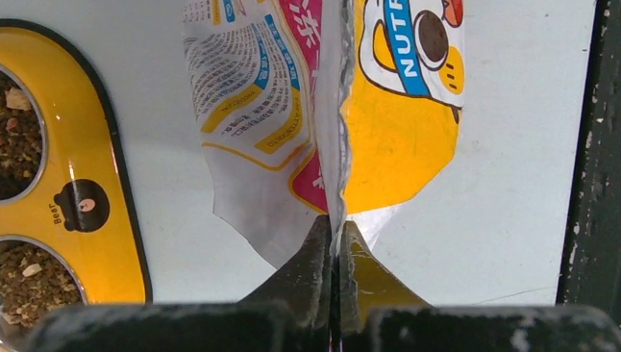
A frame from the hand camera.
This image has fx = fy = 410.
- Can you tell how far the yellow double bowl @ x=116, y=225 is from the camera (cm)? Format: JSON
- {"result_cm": 43.1}
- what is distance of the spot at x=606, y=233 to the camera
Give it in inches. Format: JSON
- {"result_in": 13.3}
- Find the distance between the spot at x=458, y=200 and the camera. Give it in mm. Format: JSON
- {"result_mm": 363}
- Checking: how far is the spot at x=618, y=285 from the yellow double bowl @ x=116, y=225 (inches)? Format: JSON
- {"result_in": 18.8}
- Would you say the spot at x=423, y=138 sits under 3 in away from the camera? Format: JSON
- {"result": false}
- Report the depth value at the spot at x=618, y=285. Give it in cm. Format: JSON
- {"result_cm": 34.2}
